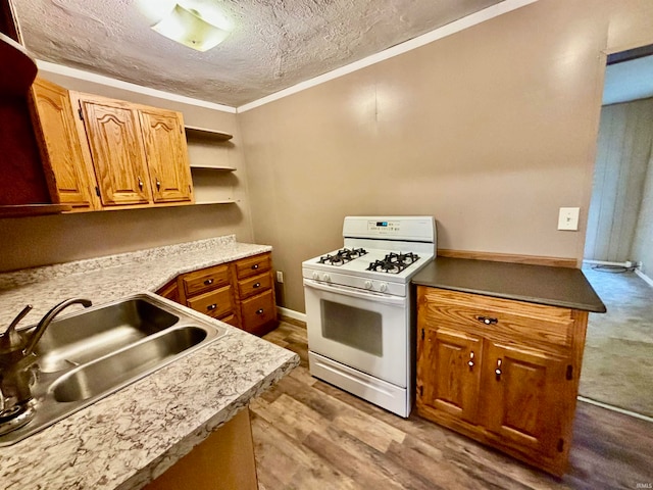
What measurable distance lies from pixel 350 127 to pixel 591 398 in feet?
8.24

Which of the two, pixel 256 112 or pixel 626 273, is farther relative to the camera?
pixel 626 273

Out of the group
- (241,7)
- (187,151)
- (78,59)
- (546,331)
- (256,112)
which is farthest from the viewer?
(256,112)

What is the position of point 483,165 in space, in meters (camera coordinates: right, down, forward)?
(1.00, -0.50, 1.69)

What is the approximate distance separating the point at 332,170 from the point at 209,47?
3.99 ft

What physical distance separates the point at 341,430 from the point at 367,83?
7.97ft

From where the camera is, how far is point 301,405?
1808mm

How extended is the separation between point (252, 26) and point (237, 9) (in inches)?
6.1

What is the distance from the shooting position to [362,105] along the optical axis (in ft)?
6.95

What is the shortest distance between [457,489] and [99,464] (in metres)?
1.49

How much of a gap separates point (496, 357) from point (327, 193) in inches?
69.8

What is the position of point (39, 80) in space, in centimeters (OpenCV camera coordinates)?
(-161, -93, 149)

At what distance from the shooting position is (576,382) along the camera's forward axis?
1.14 metres

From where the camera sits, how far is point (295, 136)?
256cm

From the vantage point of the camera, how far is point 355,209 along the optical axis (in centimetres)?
233

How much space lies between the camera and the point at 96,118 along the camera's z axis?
1.79m

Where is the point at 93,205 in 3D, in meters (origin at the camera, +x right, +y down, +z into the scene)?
(-1.59, -0.27, 1.81)

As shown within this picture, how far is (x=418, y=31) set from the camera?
172 centimetres

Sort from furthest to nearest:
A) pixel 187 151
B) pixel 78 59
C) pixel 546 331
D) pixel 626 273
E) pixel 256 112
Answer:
pixel 626 273
pixel 256 112
pixel 187 151
pixel 78 59
pixel 546 331

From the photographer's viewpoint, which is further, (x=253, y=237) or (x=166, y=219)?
(x=253, y=237)

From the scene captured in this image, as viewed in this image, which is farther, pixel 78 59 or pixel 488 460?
pixel 78 59

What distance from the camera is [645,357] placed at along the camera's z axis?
1973 mm

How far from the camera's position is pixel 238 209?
10.0 ft
